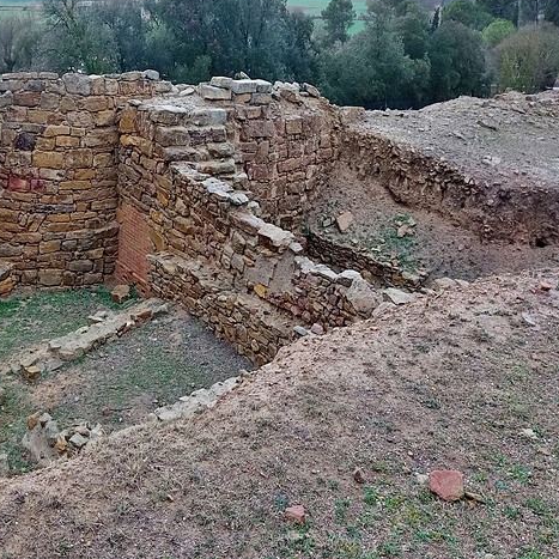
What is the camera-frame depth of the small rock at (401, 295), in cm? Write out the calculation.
Opposite edges: (381, 291), (415, 301)
Physical span across the view ~ 36.0 cm
Apparent span = sqrt((415 - 381)**2 + (301 - 291)**2) = 35 px
Focal length ~ 720 px
Depth = focal length * physical span / apparent span = 720 * 36.0 / 35 = 740.6 cm
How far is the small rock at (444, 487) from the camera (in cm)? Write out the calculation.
Opposite edges: (428, 485), (464, 485)
Physical span across the view ~ 21.8 cm
Apparent span = 464 - 428 = 36 px
Depth = focal length * physical span / apparent span = 720 * 21.8 / 36 = 436.0 cm
